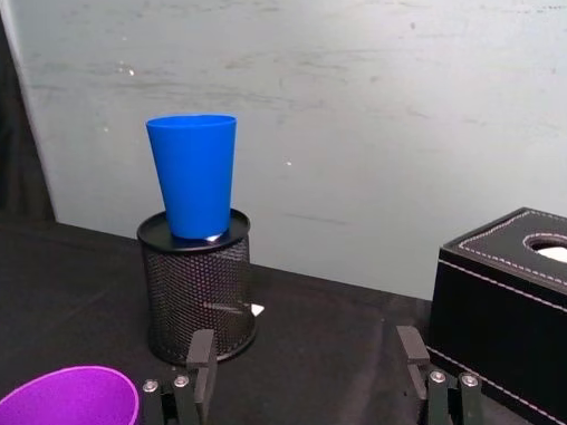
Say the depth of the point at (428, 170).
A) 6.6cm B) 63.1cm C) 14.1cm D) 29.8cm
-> B)
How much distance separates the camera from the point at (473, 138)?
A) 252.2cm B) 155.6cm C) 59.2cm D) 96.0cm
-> C)
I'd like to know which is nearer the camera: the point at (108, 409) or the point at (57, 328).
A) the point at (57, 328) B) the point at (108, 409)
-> B)
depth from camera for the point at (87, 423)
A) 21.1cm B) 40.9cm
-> A)
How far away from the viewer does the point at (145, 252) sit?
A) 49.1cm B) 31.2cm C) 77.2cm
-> B)
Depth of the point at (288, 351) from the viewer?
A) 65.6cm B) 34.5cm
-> B)
